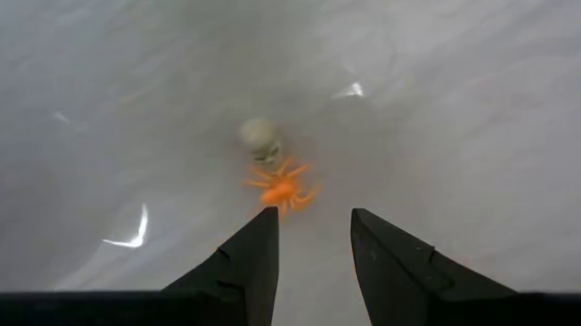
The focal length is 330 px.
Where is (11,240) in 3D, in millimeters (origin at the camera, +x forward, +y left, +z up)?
(141, 122, -34)

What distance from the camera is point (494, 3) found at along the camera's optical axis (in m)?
0.134

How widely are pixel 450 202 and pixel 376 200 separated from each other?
35 mm

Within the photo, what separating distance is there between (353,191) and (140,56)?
0.104 metres

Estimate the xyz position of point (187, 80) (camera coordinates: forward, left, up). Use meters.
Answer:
(0.131, 0.041, 0.033)

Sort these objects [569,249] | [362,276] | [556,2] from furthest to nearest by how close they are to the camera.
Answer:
1. [569,249]
2. [556,2]
3. [362,276]

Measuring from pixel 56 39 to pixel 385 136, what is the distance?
136 mm

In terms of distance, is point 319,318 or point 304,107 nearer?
point 304,107

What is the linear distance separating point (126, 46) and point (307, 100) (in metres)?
0.074

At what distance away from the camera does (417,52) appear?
13.6 centimetres

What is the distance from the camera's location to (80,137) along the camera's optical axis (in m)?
0.133

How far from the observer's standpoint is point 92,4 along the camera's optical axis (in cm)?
12.2

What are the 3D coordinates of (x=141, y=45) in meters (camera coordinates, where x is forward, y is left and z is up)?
(0.127, 0.058, 0.046)

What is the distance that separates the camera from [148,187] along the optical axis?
0.141 m

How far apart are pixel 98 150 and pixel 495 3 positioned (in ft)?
0.567

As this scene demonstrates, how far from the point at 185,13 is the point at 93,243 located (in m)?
0.106

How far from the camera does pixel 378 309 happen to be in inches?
3.25

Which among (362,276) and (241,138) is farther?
(241,138)

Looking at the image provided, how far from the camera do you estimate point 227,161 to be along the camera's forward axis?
140mm

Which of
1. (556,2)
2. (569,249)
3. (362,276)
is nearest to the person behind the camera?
(362,276)

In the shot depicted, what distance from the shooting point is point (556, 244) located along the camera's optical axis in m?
0.163

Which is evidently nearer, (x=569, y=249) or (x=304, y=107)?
(x=304, y=107)

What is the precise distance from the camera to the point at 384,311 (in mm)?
80
